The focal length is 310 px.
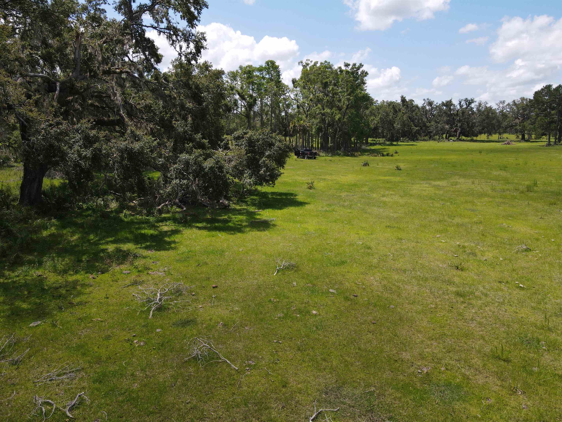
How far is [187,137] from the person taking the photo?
60.8 feet

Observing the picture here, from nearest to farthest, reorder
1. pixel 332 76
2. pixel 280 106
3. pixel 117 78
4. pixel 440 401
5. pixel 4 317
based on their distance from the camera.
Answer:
pixel 440 401 → pixel 4 317 → pixel 117 78 → pixel 332 76 → pixel 280 106

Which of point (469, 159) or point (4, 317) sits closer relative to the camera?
point (4, 317)

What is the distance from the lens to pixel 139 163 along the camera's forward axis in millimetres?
13883

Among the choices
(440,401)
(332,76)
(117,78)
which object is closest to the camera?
(440,401)

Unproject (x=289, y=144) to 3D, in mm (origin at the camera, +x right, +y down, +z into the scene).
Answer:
(610, -4968, 23125)

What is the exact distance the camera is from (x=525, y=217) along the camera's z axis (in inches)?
687

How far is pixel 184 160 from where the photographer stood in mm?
16016

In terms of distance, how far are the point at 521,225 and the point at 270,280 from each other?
14.1 metres

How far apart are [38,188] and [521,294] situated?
843 inches

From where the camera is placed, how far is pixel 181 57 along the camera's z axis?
2009 cm

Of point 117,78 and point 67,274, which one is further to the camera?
point 117,78

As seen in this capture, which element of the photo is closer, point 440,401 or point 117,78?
point 440,401

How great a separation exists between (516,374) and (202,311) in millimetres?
7254

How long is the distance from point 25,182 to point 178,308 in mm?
13253

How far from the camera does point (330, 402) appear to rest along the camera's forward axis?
18.3 feet

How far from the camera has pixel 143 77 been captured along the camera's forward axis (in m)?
18.3

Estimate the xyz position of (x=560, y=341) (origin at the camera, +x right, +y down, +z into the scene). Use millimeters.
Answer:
(6548, 3052, 7238)

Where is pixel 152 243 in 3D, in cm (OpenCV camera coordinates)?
(-557, 142, 1339)

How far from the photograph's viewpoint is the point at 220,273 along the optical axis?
10742 mm

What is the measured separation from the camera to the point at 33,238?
1231 cm

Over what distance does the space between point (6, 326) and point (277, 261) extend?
25.5 ft

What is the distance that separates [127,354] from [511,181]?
3294 centimetres
